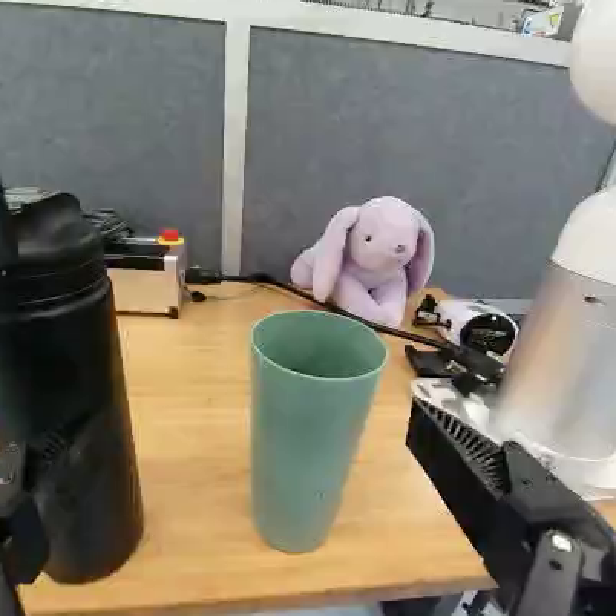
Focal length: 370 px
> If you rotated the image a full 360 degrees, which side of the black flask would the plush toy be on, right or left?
right
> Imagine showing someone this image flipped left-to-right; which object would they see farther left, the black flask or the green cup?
the green cup
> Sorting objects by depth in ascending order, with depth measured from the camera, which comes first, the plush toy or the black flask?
the black flask
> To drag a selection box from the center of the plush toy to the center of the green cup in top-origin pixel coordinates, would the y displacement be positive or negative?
positive
